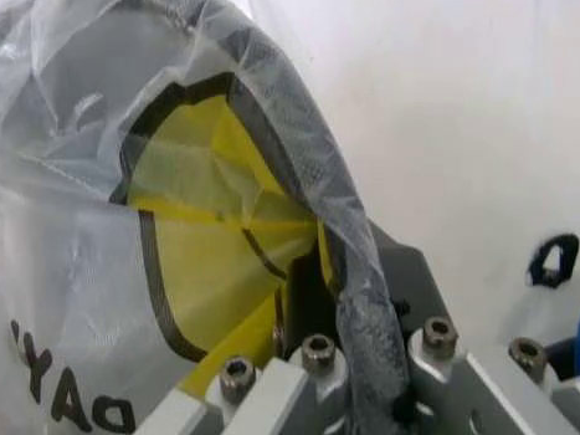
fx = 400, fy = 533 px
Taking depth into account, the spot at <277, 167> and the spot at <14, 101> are 4.1 in apart.
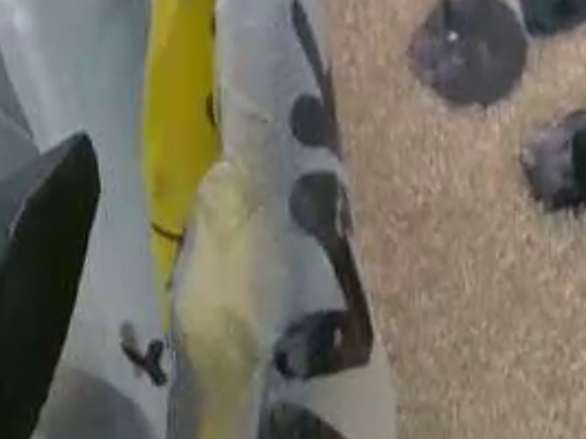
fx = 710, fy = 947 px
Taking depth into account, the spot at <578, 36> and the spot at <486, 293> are 5.0 in apart.
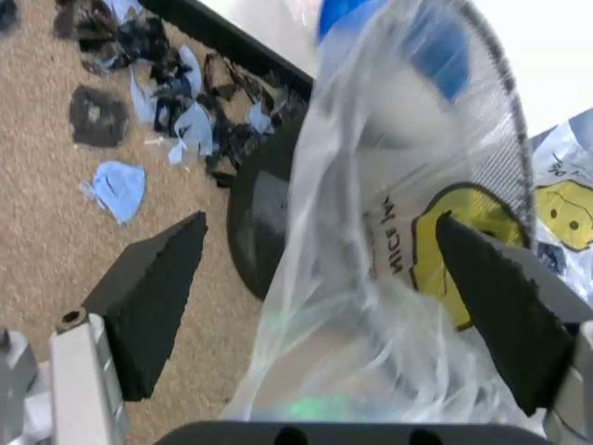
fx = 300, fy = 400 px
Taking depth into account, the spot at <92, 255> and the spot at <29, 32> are 8.0 in apart.
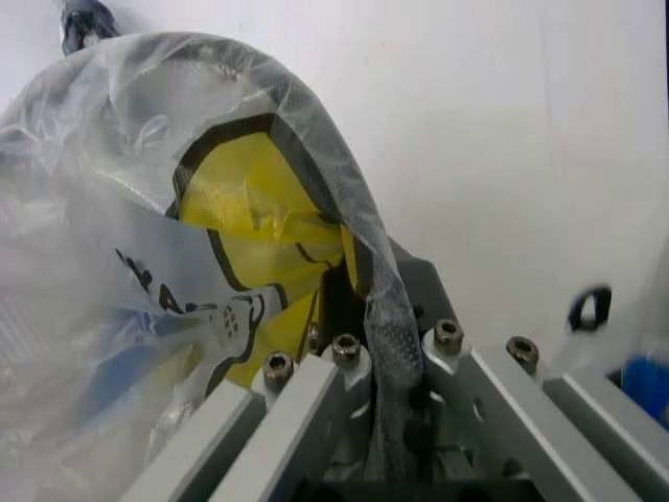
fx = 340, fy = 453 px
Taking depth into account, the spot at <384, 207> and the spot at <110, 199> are 11.2 in apart.
